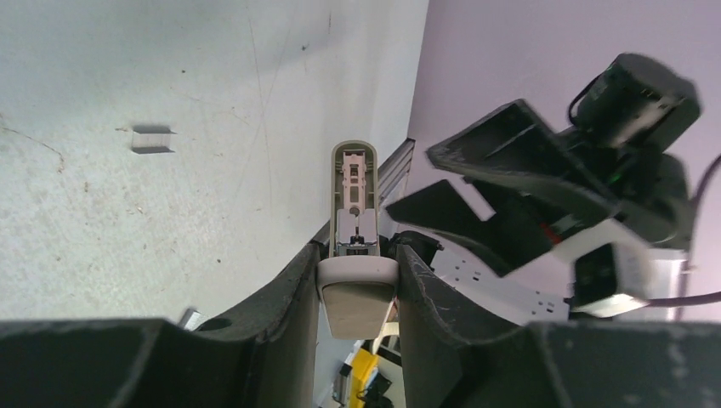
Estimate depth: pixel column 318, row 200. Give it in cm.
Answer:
48.1 cm.
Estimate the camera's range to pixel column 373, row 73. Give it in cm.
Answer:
Pixel column 373, row 73 sits about 49.9 cm away.
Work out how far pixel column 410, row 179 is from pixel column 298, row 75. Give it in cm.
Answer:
The distance is about 56.6 cm.
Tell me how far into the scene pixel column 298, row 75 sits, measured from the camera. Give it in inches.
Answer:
Around 13.5 in.
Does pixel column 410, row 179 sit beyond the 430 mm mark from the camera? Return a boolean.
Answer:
True
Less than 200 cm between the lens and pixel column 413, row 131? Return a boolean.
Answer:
True
